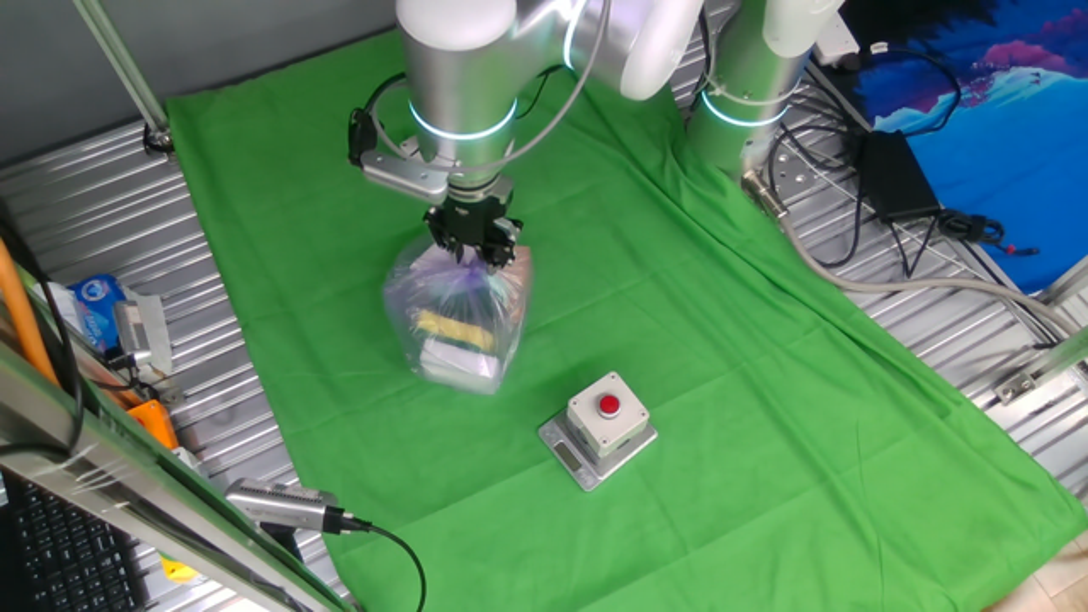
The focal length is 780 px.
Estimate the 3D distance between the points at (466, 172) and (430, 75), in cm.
13.2
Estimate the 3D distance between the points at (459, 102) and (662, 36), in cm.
18.0
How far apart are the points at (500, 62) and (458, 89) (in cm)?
4.2
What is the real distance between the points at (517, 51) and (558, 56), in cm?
5.8
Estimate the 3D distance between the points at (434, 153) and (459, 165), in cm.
2.7
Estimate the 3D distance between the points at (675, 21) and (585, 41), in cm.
7.8
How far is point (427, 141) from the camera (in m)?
0.746
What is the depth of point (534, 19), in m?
0.649
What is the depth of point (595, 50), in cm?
68.1
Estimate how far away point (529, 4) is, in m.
0.638
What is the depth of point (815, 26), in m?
0.944
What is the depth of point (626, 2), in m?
0.659
